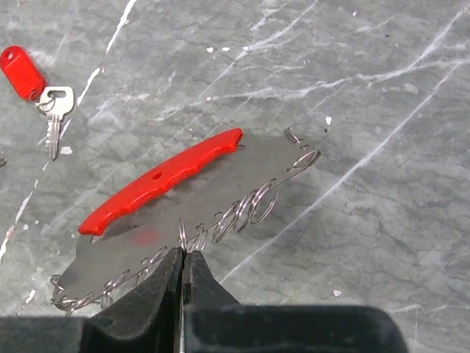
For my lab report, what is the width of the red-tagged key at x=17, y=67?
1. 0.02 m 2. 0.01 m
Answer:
1. 0.02 m
